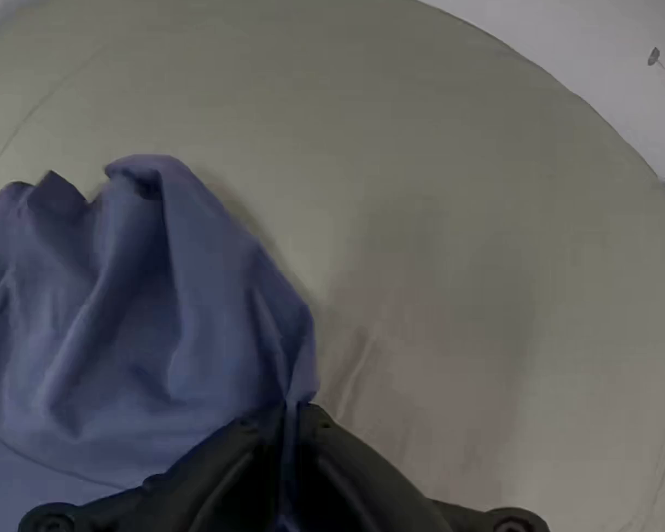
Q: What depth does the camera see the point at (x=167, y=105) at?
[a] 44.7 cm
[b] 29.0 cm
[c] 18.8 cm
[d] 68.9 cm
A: [c]
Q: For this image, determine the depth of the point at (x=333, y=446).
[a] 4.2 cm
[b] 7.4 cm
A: [b]
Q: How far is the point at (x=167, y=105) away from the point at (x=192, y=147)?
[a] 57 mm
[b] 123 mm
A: [a]
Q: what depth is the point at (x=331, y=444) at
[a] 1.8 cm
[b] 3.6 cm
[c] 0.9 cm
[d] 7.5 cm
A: [d]
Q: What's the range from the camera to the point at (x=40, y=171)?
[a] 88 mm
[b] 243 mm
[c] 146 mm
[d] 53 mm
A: [c]
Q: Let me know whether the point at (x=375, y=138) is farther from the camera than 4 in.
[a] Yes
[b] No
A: [a]
